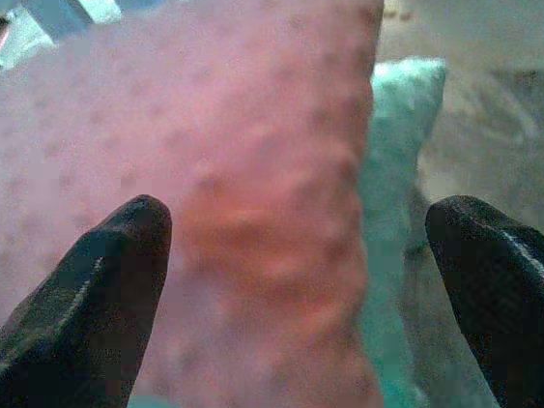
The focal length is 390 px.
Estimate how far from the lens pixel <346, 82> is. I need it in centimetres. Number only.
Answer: 15.9
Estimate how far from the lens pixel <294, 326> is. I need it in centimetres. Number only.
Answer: 11.9
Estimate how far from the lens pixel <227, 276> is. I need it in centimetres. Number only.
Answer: 12.4
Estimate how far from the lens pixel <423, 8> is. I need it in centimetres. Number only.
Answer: 77.8
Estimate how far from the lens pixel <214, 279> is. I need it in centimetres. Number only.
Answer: 12.4
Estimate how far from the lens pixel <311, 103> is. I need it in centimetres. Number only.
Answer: 15.1
